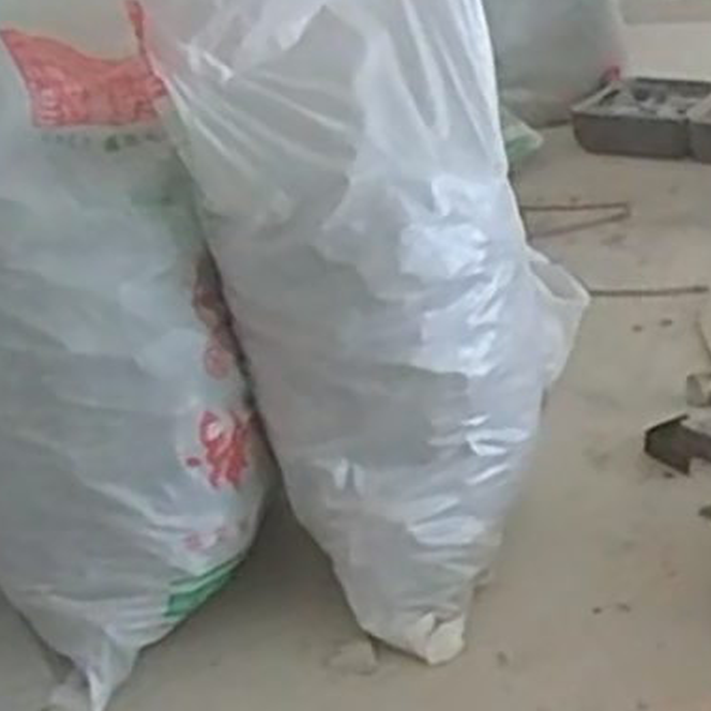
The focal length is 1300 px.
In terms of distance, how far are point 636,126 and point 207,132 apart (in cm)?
145.1

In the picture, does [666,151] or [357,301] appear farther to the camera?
[666,151]

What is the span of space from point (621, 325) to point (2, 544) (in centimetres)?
90.5

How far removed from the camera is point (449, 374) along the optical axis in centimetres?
113.4

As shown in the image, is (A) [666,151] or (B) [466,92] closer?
(B) [466,92]

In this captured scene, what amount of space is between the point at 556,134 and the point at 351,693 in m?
1.576

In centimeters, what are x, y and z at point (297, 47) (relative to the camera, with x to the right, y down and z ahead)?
(-5.3, -28.0, 117.0)

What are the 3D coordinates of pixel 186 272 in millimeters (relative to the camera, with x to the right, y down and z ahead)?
(-151, -74, 1159)

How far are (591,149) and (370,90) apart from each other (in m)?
1.327

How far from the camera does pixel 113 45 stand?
46.09 inches

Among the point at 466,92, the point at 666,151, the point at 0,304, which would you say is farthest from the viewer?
the point at 666,151

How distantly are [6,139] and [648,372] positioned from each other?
0.843 metres

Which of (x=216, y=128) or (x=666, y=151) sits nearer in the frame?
(x=216, y=128)

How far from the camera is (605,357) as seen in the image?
1.654 m

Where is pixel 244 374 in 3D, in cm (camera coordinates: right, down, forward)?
(-10.1, 1.7, 119.4)

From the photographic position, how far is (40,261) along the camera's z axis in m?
1.106

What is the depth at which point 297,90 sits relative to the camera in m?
1.167

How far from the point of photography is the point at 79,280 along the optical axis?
43.62 inches

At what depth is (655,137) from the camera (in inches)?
92.77

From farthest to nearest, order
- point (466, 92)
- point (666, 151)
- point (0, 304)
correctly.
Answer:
point (666, 151) → point (466, 92) → point (0, 304)

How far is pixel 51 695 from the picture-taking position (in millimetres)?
1137

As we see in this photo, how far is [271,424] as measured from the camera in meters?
1.180

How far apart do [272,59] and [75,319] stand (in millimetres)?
292
